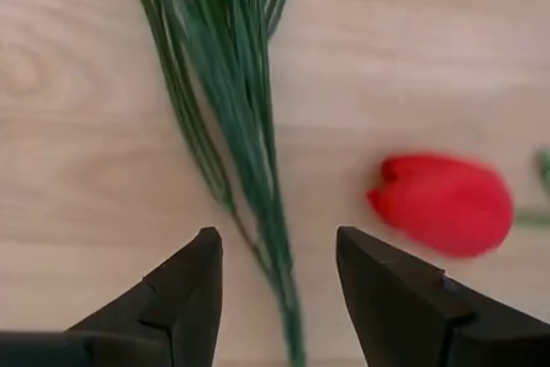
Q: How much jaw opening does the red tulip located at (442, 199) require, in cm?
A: roughly 3.1 centimeters
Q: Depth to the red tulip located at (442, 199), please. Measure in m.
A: About 0.127 meters.
